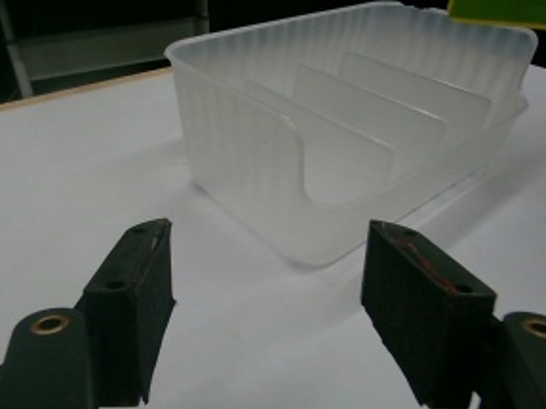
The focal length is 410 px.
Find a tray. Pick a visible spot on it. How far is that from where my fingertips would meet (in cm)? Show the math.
Where the fingertips would meet: pixel (263, 255), depth: about 11.4 cm
Tray: pixel (358, 155), depth: about 25.5 cm
Forward = object depth - fingertip depth = 25.5 - 11.4 = 14.1 cm
Right of the fingertips: about 7.1 cm
Down from the fingertips: about -5.3 cm
Distance = sqrt(forward^2 + right^2 + down^2) = sqrt(14.1^2 + 7.1^2 + (-5.3)^2) = 16.7 cm
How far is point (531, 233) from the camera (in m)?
0.269
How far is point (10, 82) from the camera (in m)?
1.574
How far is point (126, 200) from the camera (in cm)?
28.6
